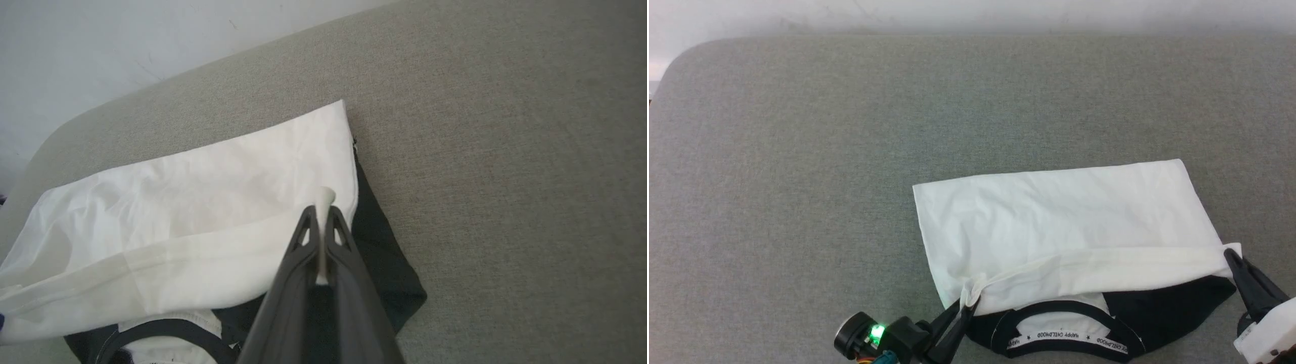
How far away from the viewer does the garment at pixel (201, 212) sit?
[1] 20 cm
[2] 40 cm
[1]
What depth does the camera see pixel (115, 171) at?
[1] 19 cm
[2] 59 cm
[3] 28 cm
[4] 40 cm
[3]
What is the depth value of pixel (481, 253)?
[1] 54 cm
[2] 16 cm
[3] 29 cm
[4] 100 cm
[2]
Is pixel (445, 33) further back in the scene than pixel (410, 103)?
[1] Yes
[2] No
[1]
